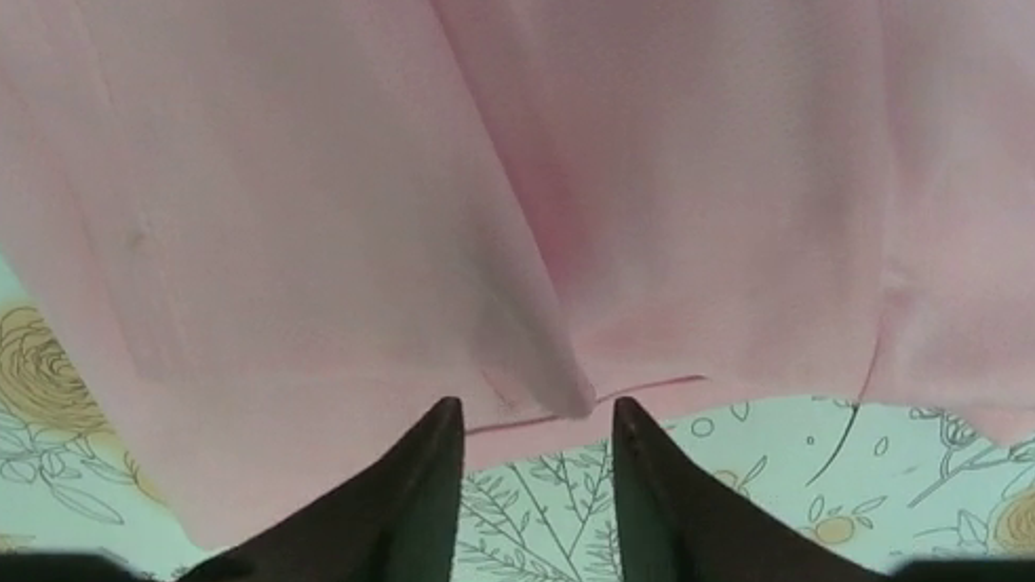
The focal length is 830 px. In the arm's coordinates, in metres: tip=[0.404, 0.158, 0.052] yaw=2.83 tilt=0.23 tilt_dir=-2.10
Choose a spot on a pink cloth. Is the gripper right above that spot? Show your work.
Pink cloth: at (353, 104)
Spot straight below the gripper: (530, 336)
Gap right in the image ≈ -0.029 m
Gap up in the image ≈ 0.047 m
Image right, in the arm's axes = (cos(yaw), sin(yaw)) = (cos(2.83), sin(2.83)) = (-0.952, 0.307)
Image up, in the arm's axes = (-sin(yaw), cos(yaw)) = (-0.307, -0.952)
Move = gap right × image right + gap up × image up = -0.029 × (-0.952, 0.307) + 0.047 × (-0.307, -0.952) = (0.013, -0.054) m
Target = tip + move = (0.404, 0.158) + (0.013, -0.054) = (0.417, 0.104) m
Length of the move = √(0.013² + (-0.054)²) = 0.056 m
Lined up (within 0.02 m)? 0.056 ≥ 0.02, so no
